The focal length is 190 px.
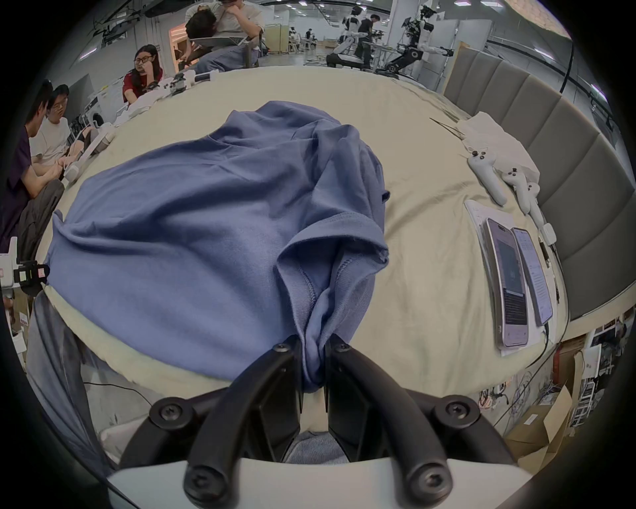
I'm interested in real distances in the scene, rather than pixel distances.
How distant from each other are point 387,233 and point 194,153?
0.255m

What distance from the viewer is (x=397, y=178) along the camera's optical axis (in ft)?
0.690

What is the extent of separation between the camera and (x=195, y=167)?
0.177 m

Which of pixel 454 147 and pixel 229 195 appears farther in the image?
pixel 454 147

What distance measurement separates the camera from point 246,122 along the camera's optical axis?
20.7cm

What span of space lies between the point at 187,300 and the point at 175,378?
6.6 centimetres

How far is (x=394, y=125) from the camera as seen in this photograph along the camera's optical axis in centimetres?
28.8

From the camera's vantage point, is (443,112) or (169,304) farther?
(443,112)

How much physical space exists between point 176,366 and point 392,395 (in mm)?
149

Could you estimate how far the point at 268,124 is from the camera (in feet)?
0.707

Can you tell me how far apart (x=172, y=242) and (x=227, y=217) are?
0.059m

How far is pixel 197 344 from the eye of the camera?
11.1 cm

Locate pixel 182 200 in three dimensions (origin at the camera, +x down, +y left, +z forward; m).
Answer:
(-0.049, 0.124, 0.138)

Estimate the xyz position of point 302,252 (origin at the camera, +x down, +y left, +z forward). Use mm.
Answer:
(-2, 10, 125)

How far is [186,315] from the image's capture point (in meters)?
0.115

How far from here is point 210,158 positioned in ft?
0.617

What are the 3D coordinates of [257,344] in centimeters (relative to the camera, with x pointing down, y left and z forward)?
(6.2, 4.2, 11.7)

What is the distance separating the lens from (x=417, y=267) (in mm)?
156

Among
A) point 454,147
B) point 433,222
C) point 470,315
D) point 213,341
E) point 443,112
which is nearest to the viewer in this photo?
point 213,341

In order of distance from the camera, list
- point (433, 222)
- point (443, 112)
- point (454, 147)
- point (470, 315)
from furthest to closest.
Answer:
1. point (443, 112)
2. point (454, 147)
3. point (433, 222)
4. point (470, 315)

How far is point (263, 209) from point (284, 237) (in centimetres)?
3.4

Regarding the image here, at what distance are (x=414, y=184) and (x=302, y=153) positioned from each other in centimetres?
14.5

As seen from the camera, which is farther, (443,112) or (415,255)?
(443,112)
